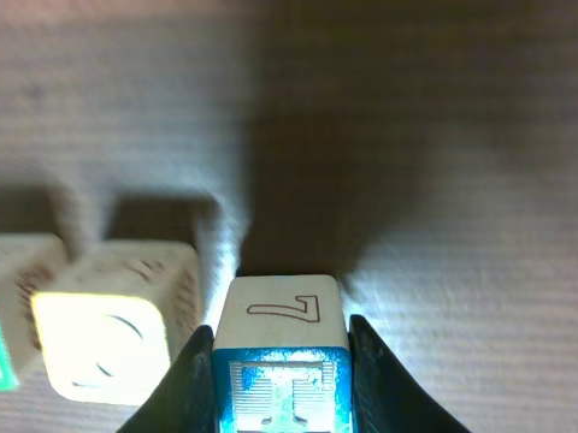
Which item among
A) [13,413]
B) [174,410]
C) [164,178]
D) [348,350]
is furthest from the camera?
[13,413]

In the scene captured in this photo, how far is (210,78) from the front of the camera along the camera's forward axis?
0.314 ft

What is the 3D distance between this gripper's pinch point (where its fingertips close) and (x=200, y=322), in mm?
30

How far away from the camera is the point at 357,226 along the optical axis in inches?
4.18

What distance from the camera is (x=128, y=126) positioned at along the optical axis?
0.331 feet

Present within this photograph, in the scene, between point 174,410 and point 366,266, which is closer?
point 174,410

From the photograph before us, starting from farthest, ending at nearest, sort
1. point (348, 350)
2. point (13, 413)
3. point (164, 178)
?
1. point (13, 413)
2. point (164, 178)
3. point (348, 350)

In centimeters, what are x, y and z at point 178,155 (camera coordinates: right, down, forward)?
(-2.9, -1.6, 10.3)

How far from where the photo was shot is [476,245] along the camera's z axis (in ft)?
0.35

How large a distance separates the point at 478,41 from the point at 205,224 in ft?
0.27

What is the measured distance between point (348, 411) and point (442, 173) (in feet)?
0.20

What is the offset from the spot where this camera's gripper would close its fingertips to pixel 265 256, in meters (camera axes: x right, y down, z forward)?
(-0.002, -0.023, 0.016)

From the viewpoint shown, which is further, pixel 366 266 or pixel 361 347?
pixel 366 266

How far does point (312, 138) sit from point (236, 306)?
4.6cm

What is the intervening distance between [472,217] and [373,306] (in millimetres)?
36

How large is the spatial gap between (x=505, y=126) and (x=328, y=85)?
44mm

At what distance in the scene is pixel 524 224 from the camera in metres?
0.10

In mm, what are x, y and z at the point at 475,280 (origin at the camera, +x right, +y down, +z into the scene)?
(51, 18, 109)

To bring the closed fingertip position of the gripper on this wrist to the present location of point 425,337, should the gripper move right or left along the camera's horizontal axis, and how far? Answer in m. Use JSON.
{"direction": "right", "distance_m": 0.044}

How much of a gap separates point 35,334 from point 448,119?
11.8 cm

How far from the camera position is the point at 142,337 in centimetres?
8.6

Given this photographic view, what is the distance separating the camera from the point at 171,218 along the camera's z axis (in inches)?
4.27

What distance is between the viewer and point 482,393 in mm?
121

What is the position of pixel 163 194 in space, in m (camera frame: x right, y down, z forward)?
(-0.035, -0.006, 0.106)

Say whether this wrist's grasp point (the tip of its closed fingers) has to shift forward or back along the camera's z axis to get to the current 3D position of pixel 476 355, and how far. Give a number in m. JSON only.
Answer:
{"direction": "forward", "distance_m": 0.022}

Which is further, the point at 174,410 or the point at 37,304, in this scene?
the point at 37,304

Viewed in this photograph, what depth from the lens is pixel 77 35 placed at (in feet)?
0.31
